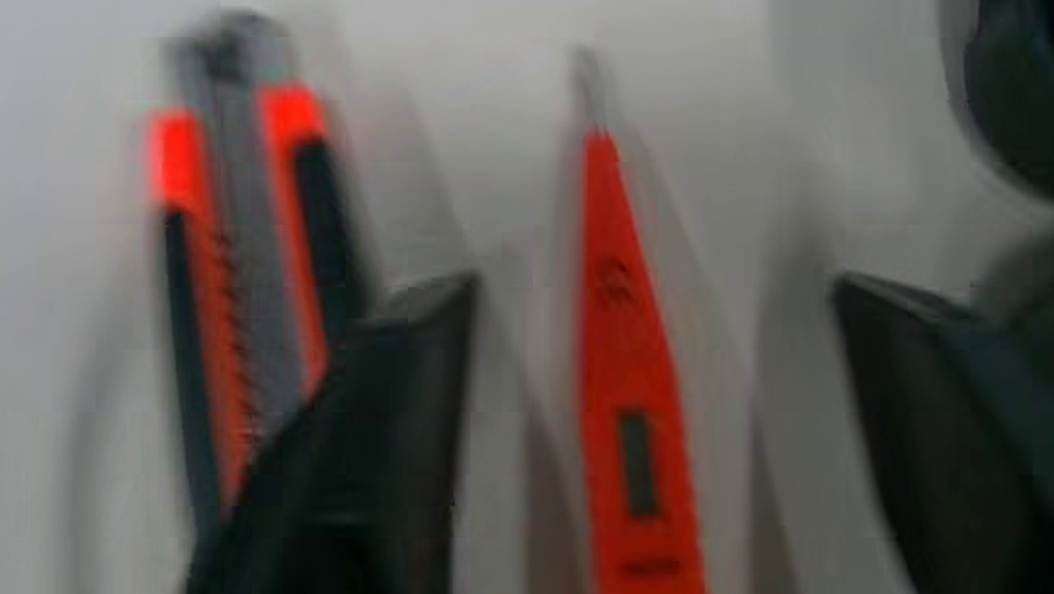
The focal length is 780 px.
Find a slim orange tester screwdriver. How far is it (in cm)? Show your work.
Pixel: (627, 432)
Edges: (580, 383), (673, 373)
Span in pixels = sqrt((673 - 580)**2 + (383 - 373)**2) = 94 px
Physical span ~ 1.4 cm
Depth = focal length * physical span / span in pixels = 780 * 1.4 / 94 = 11.6 cm
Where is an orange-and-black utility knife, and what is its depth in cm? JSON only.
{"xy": [227, 278], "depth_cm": 11.6}
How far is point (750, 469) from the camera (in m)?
0.121
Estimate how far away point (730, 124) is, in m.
0.134
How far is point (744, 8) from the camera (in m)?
0.140
